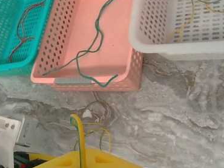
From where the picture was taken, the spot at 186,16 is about 46.5 centimetres away.
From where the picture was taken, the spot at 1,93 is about 60.3 centimetres away.
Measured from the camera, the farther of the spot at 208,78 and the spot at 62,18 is the spot at 62,18.
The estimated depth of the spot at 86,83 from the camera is 40.4 centimetres.
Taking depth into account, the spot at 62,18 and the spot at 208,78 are 34.2 centimetres apart.
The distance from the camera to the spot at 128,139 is 42.0 centimetres.
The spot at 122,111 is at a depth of 44.6 centimetres.
